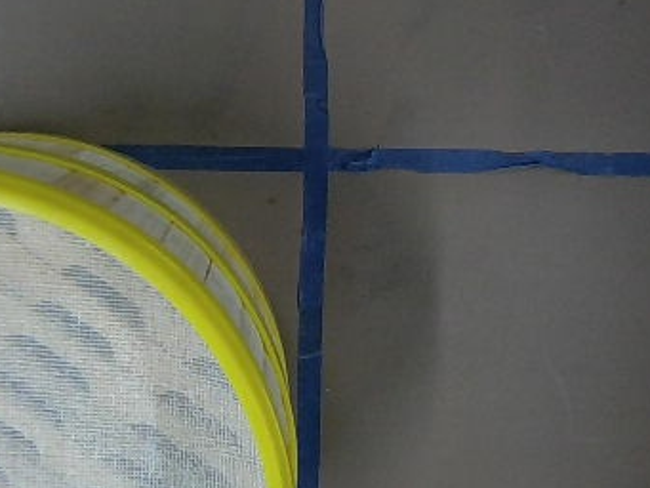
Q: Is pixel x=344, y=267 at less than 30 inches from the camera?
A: Yep
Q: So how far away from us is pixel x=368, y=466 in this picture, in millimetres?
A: 392 millimetres
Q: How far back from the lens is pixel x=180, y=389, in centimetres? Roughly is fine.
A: 28 centimetres
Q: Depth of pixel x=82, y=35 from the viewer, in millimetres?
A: 349 millimetres
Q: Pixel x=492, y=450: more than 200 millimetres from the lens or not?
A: Yep
